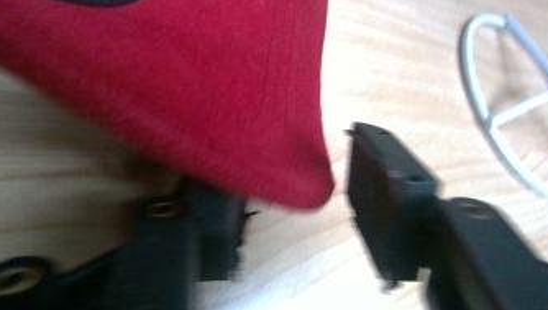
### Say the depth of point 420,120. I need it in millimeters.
185mm from the camera.

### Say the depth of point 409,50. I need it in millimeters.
199mm from the camera.

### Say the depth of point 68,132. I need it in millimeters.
98mm from the camera.

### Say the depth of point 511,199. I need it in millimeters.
209mm from the camera.

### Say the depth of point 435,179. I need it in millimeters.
74mm from the camera.

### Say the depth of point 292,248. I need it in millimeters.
125mm from the camera.

